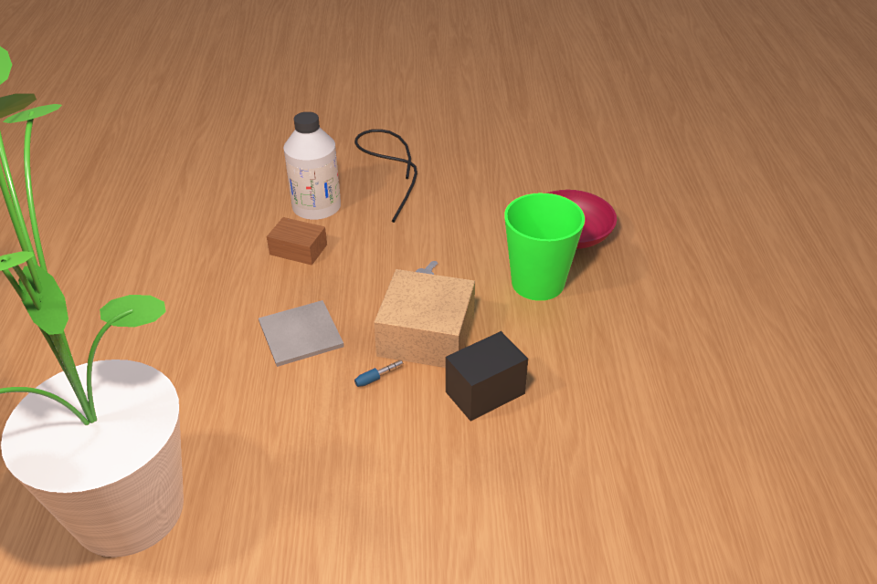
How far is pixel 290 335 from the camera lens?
0.936 meters

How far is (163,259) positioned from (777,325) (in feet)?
2.363

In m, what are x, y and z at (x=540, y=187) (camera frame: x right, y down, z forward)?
(0.137, -0.140, 1.153)

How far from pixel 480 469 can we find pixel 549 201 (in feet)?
1.081

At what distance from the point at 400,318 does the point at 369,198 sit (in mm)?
294

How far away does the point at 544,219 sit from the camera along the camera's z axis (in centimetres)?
99.0

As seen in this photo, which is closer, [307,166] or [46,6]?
[307,166]

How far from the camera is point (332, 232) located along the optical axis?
1.082 m

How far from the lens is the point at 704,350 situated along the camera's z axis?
924 millimetres

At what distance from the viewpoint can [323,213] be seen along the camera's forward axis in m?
1.098

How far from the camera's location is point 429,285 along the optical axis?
3.040ft

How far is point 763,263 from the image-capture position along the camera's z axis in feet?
3.391

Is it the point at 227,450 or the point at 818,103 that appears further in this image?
the point at 818,103

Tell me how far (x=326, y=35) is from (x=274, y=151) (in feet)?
1.226

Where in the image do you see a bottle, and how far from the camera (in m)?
(311, 169), 1.051 m

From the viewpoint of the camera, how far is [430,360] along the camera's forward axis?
35.59 inches

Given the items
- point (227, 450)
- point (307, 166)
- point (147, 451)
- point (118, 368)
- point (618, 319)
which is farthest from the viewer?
point (307, 166)

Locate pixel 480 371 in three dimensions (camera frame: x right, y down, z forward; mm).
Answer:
(41, 77, 831)
